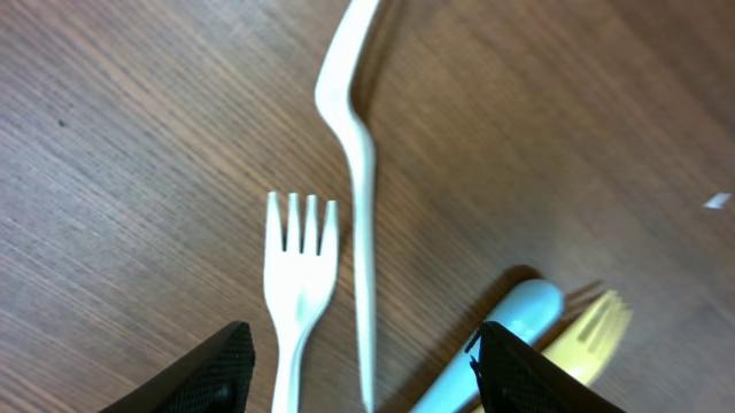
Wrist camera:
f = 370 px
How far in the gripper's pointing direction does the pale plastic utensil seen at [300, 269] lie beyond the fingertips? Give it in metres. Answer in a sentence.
I'd say 0.046 m.
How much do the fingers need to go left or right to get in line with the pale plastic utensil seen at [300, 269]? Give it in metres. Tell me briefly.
About 0.025 m to the left, I think.
